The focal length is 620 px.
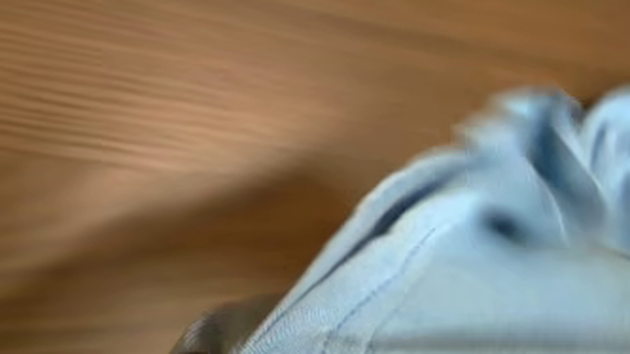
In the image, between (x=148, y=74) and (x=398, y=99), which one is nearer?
(x=148, y=74)

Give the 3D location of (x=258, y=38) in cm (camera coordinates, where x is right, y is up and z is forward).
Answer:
(-2.8, 6.6, 29.2)

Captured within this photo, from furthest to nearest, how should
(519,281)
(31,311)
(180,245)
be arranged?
(519,281) > (180,245) > (31,311)

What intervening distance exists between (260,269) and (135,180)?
0.229 ft

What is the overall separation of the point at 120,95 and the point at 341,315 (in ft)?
0.470

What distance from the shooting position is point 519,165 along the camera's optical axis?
13.36 inches

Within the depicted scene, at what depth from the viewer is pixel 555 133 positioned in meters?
0.350

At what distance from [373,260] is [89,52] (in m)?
0.164

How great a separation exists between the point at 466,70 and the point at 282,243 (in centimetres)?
13.5

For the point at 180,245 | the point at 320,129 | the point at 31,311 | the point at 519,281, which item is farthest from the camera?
the point at 519,281

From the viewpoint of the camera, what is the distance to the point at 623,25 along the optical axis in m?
0.378

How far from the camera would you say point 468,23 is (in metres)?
0.338

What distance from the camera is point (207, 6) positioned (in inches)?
11.18

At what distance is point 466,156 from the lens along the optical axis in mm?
329

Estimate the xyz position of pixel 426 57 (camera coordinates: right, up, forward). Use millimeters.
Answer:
(56, 61, 326)

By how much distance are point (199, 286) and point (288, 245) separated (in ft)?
0.150

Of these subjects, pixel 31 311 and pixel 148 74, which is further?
pixel 148 74

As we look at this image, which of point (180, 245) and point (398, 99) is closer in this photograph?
point (180, 245)

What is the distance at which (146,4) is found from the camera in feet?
0.897

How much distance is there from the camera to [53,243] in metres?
0.249

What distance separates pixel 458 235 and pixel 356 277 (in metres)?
0.059

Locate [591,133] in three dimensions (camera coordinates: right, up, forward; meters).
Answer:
(0.148, 0.024, 0.356)

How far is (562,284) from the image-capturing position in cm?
33.4
